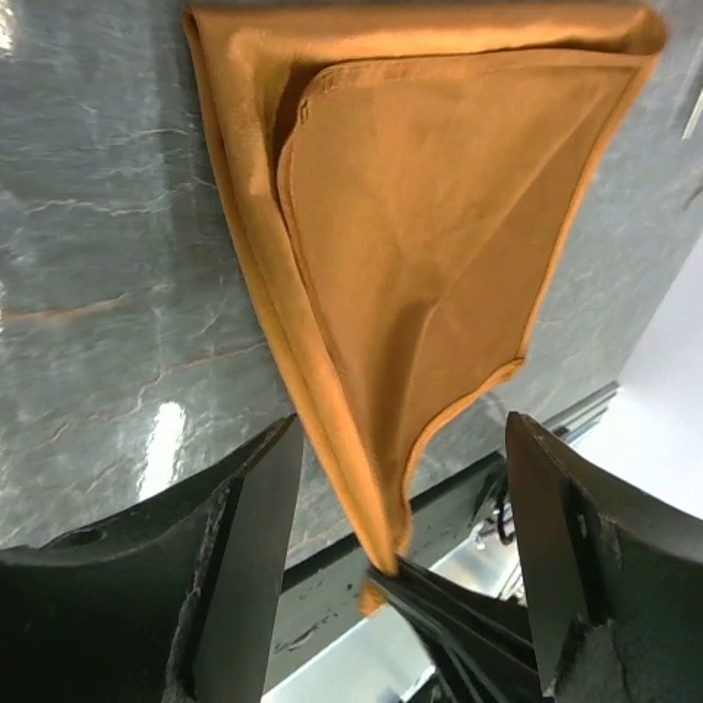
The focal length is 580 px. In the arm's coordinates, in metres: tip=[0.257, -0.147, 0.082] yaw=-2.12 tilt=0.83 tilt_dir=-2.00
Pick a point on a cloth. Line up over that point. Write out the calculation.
Cloth: pixel (404, 153)
Spot straight below the gripper: (230, 298)
Error right in the image ~ 0.076 m
Error up in the image ~ 0.025 m
Image right, in the arm's axes = (cos(yaw), sin(yaw)) = (cos(-2.12), sin(-2.12)) = (-0.522, -0.853)
Image up, in the arm's axes = (-sin(yaw), cos(yaw)) = (0.853, -0.522)
Move = error right * image right + error up * image up = 0.076 * (-0.522, -0.853) + 0.025 * (0.853, -0.522) = (-0.018, -0.078) m
Target = tip + move = (0.257, -0.147) + (-0.018, -0.078) = (0.239, -0.225) m
Distance to move = sqrt((-0.018)**2 + (-0.078)**2) = 0.080 m
Lined up already (within 0.02 m)? 0.080 >= 0.02, so no
